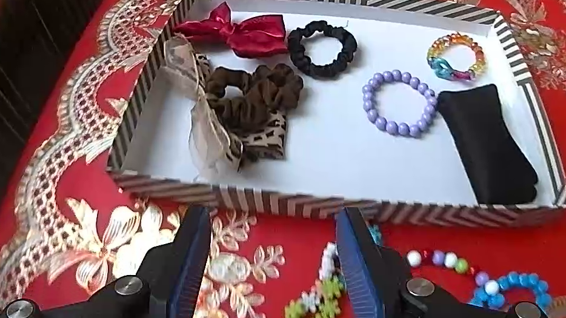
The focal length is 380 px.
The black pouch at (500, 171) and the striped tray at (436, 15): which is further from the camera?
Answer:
the striped tray
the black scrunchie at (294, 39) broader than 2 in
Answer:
yes
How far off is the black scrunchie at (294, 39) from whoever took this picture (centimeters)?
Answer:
34 cm
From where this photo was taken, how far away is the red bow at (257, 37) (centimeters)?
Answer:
32 cm
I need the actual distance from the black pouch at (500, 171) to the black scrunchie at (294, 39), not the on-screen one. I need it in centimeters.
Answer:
21 cm
